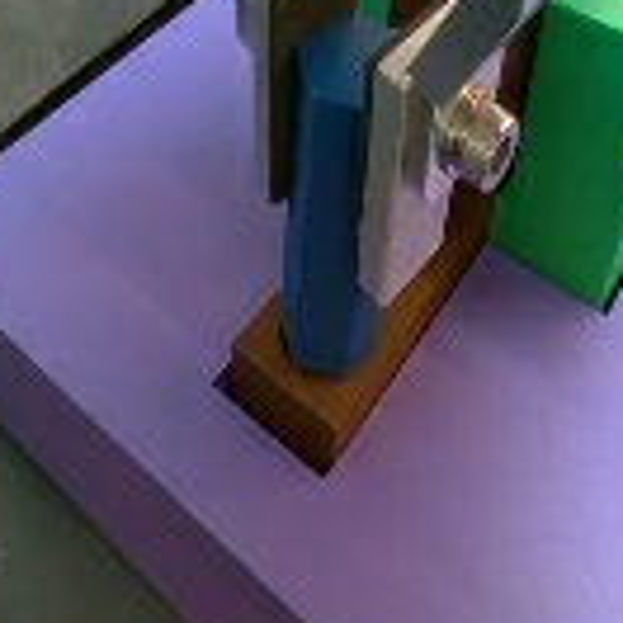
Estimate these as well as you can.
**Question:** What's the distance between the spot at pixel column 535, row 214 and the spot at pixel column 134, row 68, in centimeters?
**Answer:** 13.7 centimeters

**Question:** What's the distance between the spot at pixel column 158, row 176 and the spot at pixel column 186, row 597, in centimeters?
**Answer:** 9.2 centimeters

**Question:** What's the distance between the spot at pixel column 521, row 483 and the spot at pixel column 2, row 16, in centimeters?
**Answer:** 26.4 centimeters

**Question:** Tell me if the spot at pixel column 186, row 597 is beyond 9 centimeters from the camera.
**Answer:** yes

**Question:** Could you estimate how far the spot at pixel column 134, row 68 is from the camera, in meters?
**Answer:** 0.250 meters

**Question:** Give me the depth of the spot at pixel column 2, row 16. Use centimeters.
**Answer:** 31.5 centimeters

